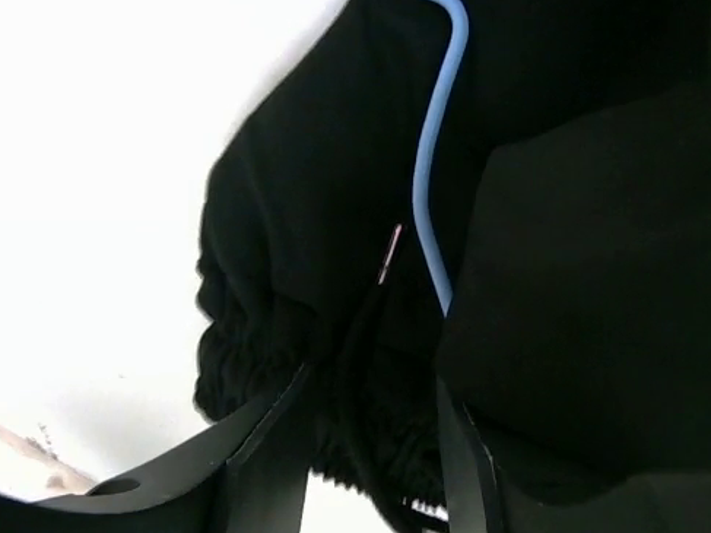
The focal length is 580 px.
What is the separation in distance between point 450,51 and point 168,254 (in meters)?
0.111

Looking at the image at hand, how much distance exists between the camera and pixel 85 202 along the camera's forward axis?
0.194m

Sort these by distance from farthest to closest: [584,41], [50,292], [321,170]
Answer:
[50,292], [321,170], [584,41]

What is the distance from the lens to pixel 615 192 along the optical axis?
116mm

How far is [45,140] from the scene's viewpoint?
0.190m

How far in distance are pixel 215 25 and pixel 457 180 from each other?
0.276 feet

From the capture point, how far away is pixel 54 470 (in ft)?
0.744

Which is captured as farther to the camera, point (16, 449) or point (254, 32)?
point (16, 449)

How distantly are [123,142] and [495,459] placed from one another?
0.153 metres

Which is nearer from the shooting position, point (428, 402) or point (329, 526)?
point (428, 402)

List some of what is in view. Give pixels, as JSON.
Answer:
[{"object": "hanger wire", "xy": [424, 167]}]

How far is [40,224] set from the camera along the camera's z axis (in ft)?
0.654

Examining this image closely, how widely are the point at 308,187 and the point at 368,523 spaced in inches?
5.03

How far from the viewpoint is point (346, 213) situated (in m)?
0.151

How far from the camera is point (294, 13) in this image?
0.539 ft

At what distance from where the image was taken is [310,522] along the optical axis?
0.691ft

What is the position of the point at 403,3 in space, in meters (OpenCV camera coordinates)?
(0.012, -0.064, 0.143)

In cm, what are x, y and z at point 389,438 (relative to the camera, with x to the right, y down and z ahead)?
(0.9, 4.7, 15.3)
